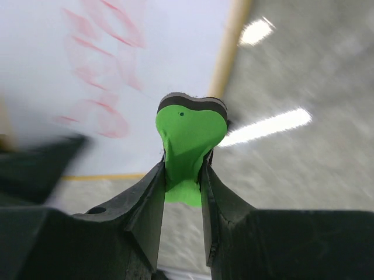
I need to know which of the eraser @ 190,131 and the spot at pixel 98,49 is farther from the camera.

The spot at pixel 98,49

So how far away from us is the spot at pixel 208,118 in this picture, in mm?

113 millimeters

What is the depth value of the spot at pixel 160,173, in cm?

12 centimeters

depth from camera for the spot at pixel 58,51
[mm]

205 millimeters

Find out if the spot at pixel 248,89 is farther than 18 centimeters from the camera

Yes

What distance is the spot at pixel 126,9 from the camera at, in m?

0.20 meters

